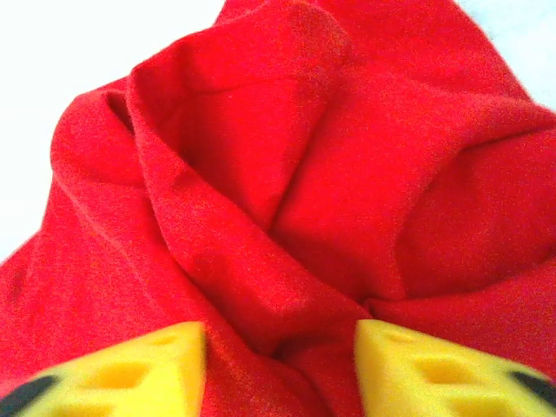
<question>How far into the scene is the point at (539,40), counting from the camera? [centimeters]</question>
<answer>about 11.4 centimeters</answer>
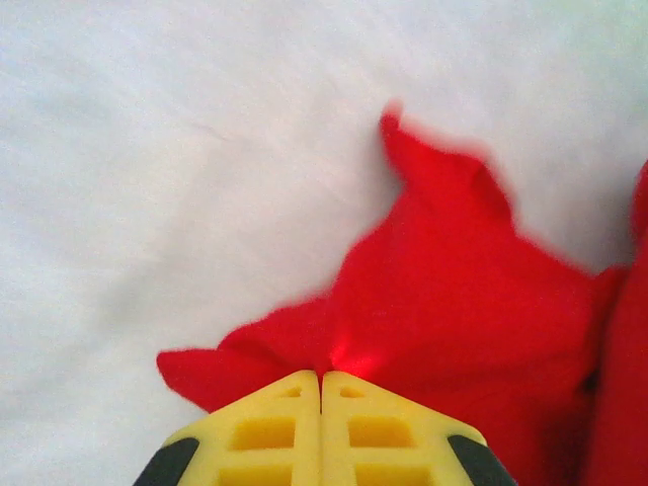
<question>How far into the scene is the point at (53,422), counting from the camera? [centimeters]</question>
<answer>about 14.4 centimeters</answer>
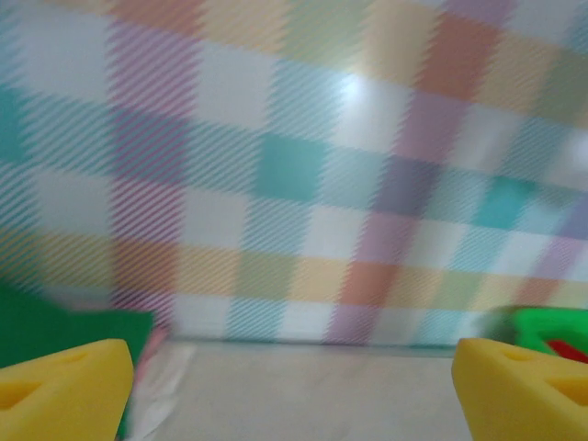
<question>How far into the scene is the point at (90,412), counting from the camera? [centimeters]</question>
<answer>about 7.6 centimeters</answer>
